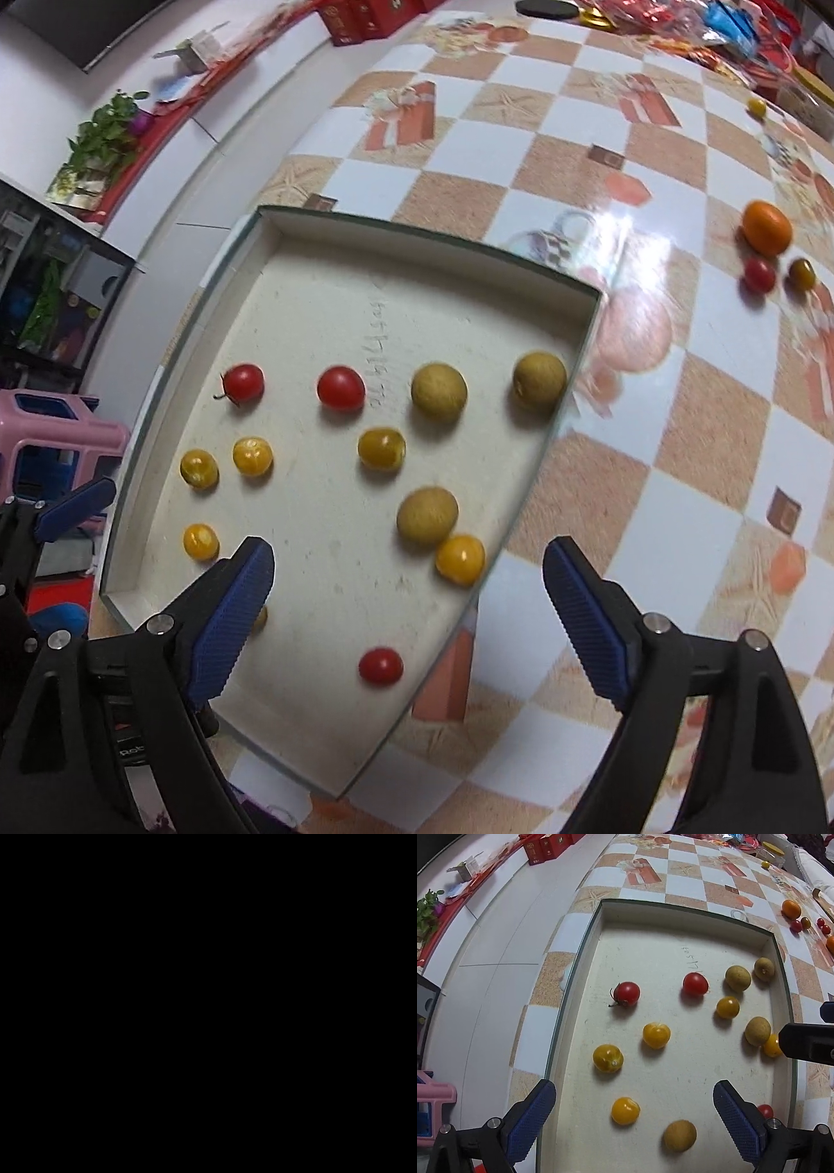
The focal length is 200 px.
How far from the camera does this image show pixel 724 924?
19.7 cm

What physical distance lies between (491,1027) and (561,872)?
1280 mm

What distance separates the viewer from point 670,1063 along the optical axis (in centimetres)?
16.0

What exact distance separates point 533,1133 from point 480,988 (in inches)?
45.44

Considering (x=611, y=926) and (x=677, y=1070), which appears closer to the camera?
(x=677, y=1070)

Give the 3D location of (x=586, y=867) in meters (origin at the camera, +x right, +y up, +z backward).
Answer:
(-0.316, 1.098, -1.294)

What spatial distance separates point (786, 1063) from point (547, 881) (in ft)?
5.59

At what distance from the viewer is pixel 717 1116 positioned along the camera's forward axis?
0.14m

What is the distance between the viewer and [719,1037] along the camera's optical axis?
166 millimetres

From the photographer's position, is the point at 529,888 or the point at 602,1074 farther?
the point at 529,888

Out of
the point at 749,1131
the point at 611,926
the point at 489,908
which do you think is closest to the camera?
the point at 749,1131

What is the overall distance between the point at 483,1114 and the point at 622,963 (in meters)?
0.99

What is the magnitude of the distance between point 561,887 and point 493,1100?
1376 millimetres

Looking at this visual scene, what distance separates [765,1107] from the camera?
12.7 cm

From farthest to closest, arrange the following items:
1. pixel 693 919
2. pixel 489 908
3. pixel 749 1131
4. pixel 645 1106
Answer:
pixel 489 908 → pixel 693 919 → pixel 645 1106 → pixel 749 1131

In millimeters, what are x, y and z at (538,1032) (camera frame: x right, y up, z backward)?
(-84, -26, -177)

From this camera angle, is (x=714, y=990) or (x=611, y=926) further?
(x=611, y=926)

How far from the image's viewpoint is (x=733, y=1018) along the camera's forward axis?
17.3 centimetres

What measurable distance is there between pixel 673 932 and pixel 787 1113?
0.23 meters

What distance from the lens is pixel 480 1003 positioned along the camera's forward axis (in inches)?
34.16

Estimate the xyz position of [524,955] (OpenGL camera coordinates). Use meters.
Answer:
(-0.549, 0.269, -0.958)

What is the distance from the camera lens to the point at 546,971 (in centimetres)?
20.4

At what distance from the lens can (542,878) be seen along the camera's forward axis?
50.47 inches
